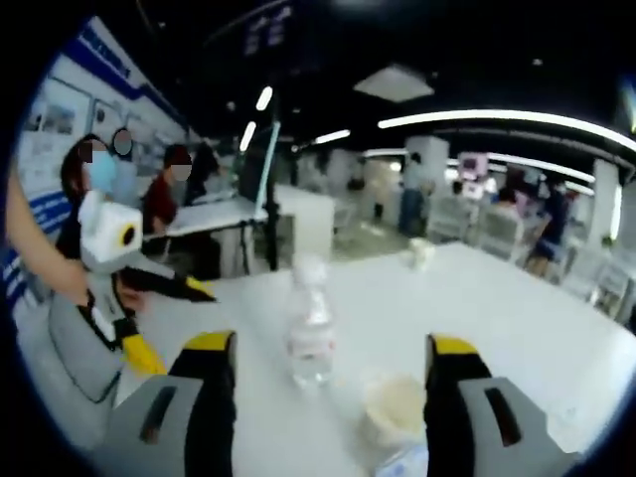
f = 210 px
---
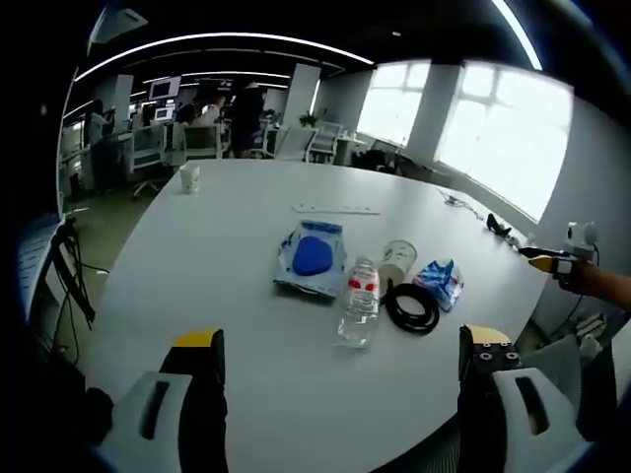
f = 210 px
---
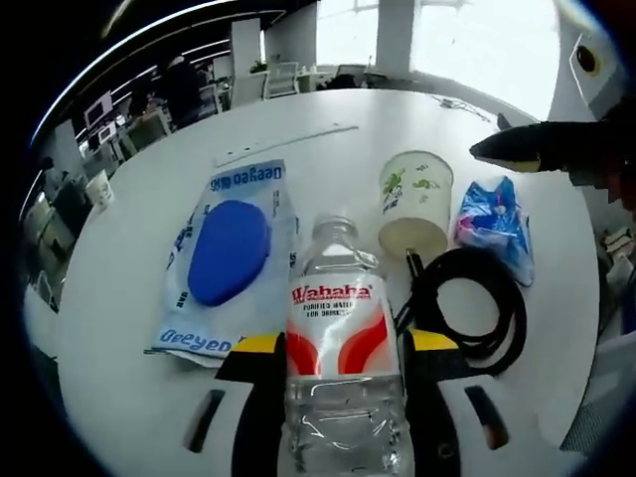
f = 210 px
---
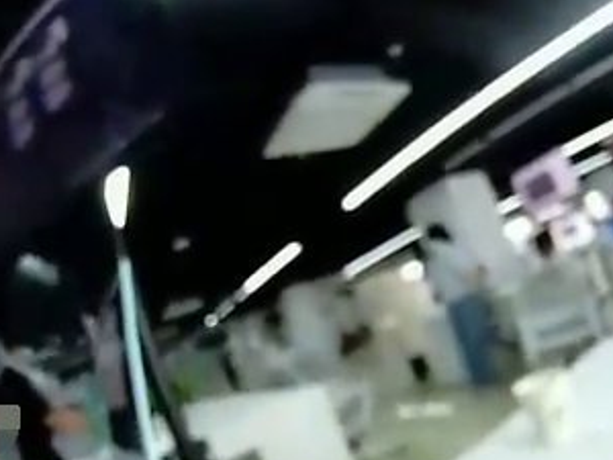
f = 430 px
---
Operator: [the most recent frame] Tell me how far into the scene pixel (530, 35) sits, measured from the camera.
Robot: It's about 3.2 m away.
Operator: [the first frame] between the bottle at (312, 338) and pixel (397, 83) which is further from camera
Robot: I think pixel (397, 83).
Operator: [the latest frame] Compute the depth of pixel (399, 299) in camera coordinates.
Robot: It's about 4.7 m away.
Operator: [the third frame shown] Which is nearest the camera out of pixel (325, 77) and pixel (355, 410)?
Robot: That's pixel (355, 410).
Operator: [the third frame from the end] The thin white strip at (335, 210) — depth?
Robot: I'd estimate 0.6 m.
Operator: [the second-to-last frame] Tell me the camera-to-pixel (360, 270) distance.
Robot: Roughly 0.1 m.
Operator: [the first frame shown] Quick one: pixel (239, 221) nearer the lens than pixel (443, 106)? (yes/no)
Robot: Yes.
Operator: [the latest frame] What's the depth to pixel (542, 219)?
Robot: Looks like 3.0 m.
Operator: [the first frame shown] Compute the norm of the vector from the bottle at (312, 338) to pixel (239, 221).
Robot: Roughly 0.4 m.
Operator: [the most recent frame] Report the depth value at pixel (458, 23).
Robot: 2.9 m or so.
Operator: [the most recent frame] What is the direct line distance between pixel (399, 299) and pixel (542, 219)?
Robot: About 2.1 m apart.
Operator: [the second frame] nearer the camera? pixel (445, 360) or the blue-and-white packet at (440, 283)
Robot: pixel (445, 360)
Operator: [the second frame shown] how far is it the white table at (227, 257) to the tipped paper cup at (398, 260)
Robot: It's about 0.3 m.
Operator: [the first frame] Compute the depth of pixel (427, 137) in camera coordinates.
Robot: 4.4 m.
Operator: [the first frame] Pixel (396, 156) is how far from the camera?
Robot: Somewhere near 4.6 m.
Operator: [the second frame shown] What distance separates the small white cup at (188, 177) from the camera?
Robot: It's 0.5 m away.
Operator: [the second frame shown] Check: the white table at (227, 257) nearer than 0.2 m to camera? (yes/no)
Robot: No.
